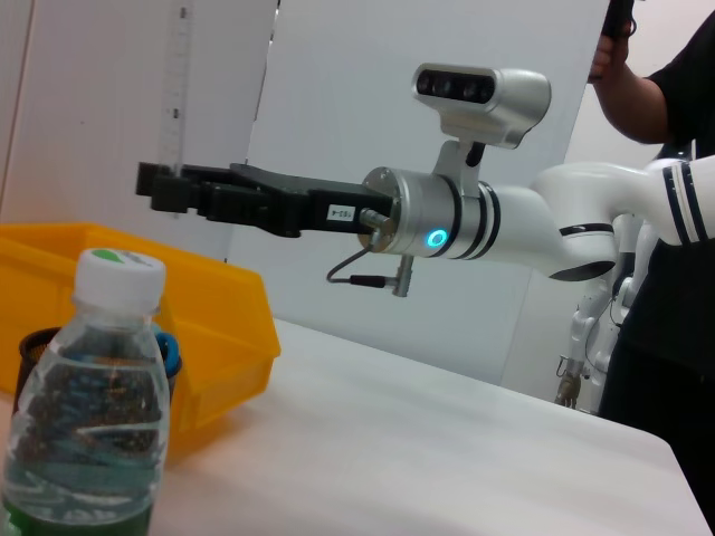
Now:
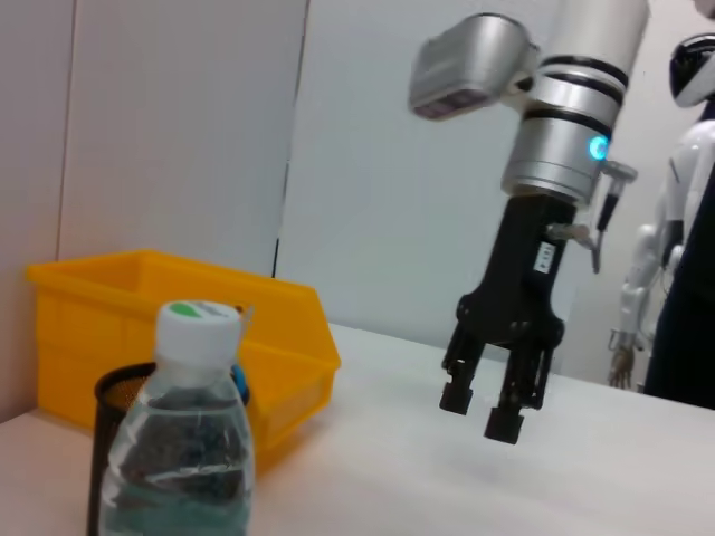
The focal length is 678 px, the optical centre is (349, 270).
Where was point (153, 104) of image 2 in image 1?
[113, 75]
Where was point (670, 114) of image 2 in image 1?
[632, 151]
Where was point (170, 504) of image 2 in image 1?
[74, 454]
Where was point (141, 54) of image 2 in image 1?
[104, 22]
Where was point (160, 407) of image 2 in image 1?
[72, 357]
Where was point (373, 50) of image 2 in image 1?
[344, 50]
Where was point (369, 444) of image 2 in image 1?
[303, 436]
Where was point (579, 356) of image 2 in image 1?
[527, 380]
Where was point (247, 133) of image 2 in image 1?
[210, 119]
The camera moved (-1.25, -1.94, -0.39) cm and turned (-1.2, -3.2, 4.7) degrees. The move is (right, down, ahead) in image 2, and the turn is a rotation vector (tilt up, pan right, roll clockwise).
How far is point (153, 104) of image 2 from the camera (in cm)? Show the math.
Same point in image 1: (113, 75)
Lens distortion: small
Without the rotation = (113, 75) rotated by (1.2, 3.2, -4.7) degrees = (138, 82)
Parallax in y = 82 - 104 = -22 px
Pixels from centre = 82 - 270 = -188 px
Depth = (focal length * move down - pixels from centre * move ahead) / parallax = (678 * (-1.94) - (-188) * (-0.39)) / (-22) = (-1315.32 - 73.32) / (-22) = -1388.64 / (-22) = 63.1 cm
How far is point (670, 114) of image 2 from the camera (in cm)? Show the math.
Same point in image 1: (632, 151)
Lens distortion: small
Without the rotation = (632, 151) rotated by (1.2, 3.2, -4.7) degrees = (667, 108)
Parallax in y = 108 - 114 = -6 px, too small to triangulate
Estimated depth: about 236.3 cm
